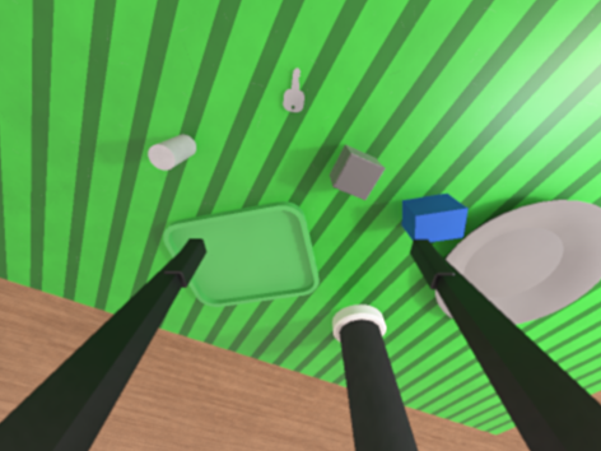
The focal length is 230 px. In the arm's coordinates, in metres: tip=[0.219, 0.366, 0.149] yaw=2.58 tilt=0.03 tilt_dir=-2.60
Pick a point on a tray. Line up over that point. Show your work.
Tray: pixel (248, 254)
Going straight down, the gripper lands at: (305, 156)
Offset right in the image: about -0.085 m
Offset up in the image: about -0.143 m
Image right, in the arm's axes = (cos(yaw), sin(yaw)) = (cos(2.58), sin(2.58)) = (-0.846, 0.533)
Image up, in the arm's axes = (-sin(yaw), cos(yaw)) = (-0.533, -0.846)
Move = offset right * image right + offset up * image up = -0.085 * (-0.846, 0.533) + (-0.143) * (-0.533, -0.846) = (0.148, 0.076) m
Goal = tip + move = (0.219, 0.366) + (0.148, 0.076) = (0.367, 0.442) m
Distance to move = sqrt(0.148^2 + 0.076^2) = 0.166 m
Lined up already (within 0.02 m)? 0.166 >= 0.02, so no
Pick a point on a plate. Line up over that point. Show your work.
Plate: pixel (537, 256)
Going straight down, the gripper lands at: (305, 156)
Offset right in the image: about 0.338 m
Offset up in the image: about -0.152 m
Image right, in the arm's axes = (cos(yaw), sin(yaw)) = (cos(2.58), sin(2.58)) = (-0.846, 0.533)
Image up, in the arm's axes = (-sin(yaw), cos(yaw)) = (-0.533, -0.846)
Move = offset right * image right + offset up * image up = 0.338 * (-0.846, 0.533) + (-0.152) * (-0.533, -0.846) = (-0.205, 0.309) m
Goal = tip + move = (0.219, 0.366) + (-0.205, 0.309) = (0.014, 0.675) m
Distance to move = sqrt((-0.205)^2 + 0.309^2) = 0.371 m
Lined up already (within 0.02 m)? 0.371 >= 0.02, so no
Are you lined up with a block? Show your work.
Block: pixel (355, 172)
Going straight down, the gripper lands at: (305, 156)
Offset right in the image: about 0.052 m
Offset up in the image: about -0.006 m
Image right, in the arm's axes = (cos(yaw), sin(yaw)) = (cos(2.58), sin(2.58)) = (-0.846, 0.533)
Image up, in the arm's axes = (-sin(yaw), cos(yaw)) = (-0.533, -0.846)
Move = offset right * image right + offset up * image up = 0.052 * (-0.846, 0.533) + (-0.006) * (-0.533, -0.846) = (-0.041, 0.033) m
Goal = tip + move = (0.219, 0.366) + (-0.041, 0.033) = (0.178, 0.399) m
Distance to move = sqrt((-0.041)^2 + 0.033^2) = 0.053 m
Lined up (within 0.02 m)? 0.053 >= 0.02, so no
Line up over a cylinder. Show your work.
Cylinder: pixel (172, 152)
Going straight down, the gripper lands at: (305, 156)
Offset right in the image: about -0.128 m
Offset up in the image: about 0.020 m
Image right, in the arm's axes = (cos(yaw), sin(yaw)) = (cos(2.58), sin(2.58)) = (-0.846, 0.533)
Image up, in the arm's axes = (-sin(yaw), cos(yaw)) = (-0.533, -0.846)
Move = offset right * image right + offset up * image up = -0.128 * (-0.846, 0.533) + 0.020 * (-0.533, -0.846) = (0.098, -0.085) m
Goal = tip + move = (0.219, 0.366) + (0.098, -0.085) = (0.317, 0.281) m
Distance to move = sqrt(0.098^2 + (-0.085)^2) = 0.130 m
Lined up already (within 0.02 m)? 0.130 >= 0.02, so no
